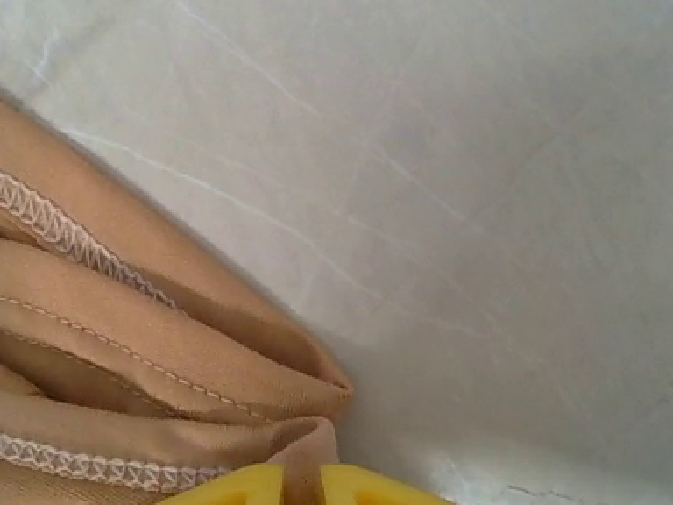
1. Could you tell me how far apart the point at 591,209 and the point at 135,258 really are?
7.2 centimeters
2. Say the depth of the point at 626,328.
9.9 centimeters
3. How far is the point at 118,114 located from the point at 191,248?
2.6 centimeters
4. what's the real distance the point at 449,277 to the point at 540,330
1.5 centimeters
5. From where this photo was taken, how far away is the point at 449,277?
10.5 centimeters
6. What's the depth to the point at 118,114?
11.5 centimeters
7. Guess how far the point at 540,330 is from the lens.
10.2 centimeters
